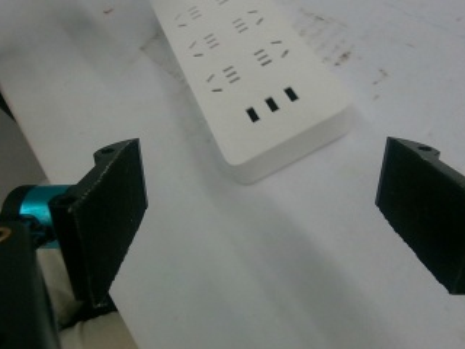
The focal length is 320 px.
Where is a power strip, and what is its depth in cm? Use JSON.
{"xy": [272, 98], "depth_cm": 20.1}
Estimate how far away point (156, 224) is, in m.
0.221
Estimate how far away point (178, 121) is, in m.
0.254
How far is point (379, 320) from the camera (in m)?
0.163
